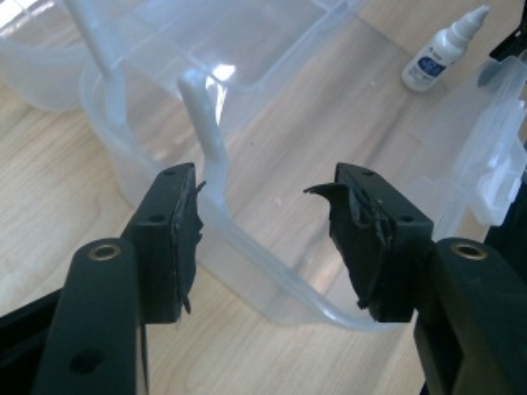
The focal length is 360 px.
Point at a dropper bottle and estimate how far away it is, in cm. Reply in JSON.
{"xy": [438, 51], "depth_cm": 30.4}
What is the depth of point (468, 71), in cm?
37.9
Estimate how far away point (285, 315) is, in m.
0.242
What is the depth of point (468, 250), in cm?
7.4
